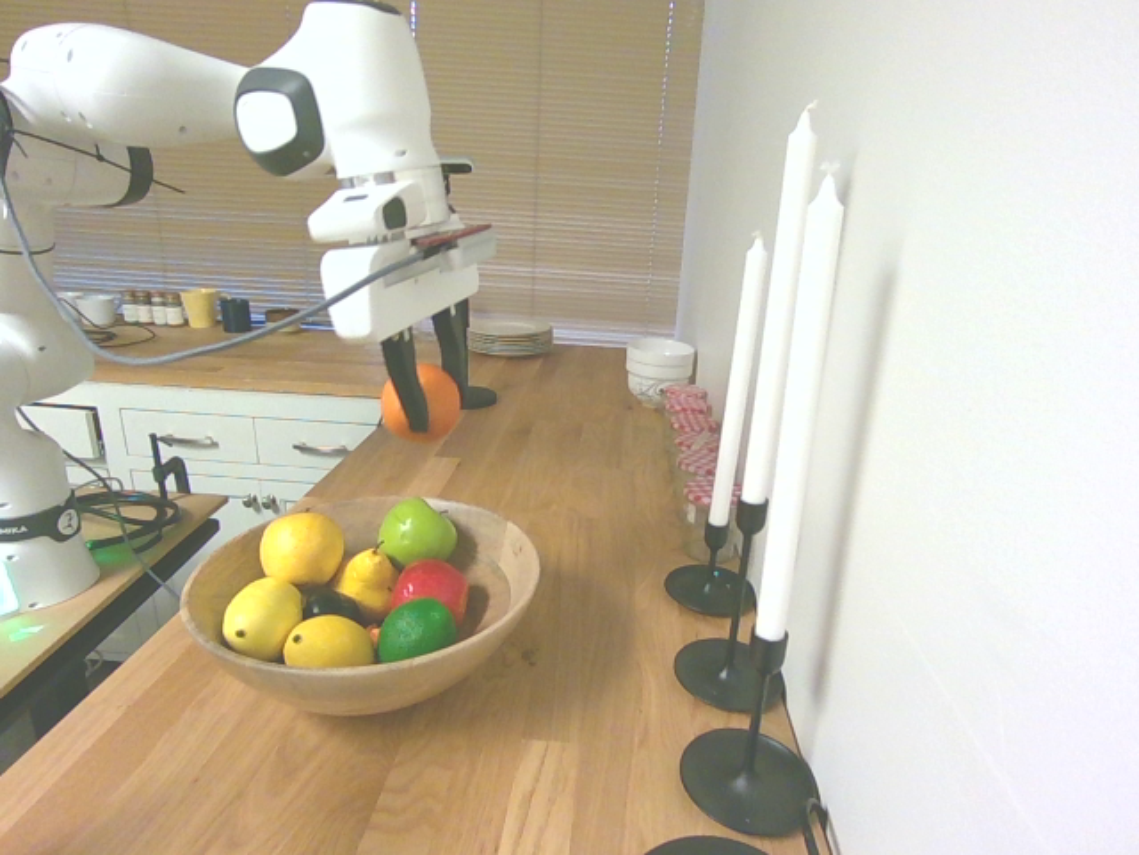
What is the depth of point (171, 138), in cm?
69.7
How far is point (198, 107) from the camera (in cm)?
69.1
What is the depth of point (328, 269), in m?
0.54
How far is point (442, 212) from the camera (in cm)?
58.9
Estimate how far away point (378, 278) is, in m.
0.55
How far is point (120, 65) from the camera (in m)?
0.64
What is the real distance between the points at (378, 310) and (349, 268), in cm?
3.9
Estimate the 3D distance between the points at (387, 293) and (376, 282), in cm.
1.6
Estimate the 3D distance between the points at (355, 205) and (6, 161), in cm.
45.5
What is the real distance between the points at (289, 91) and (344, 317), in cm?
18.3
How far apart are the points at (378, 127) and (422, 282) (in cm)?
12.8
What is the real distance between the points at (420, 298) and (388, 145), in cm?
12.5
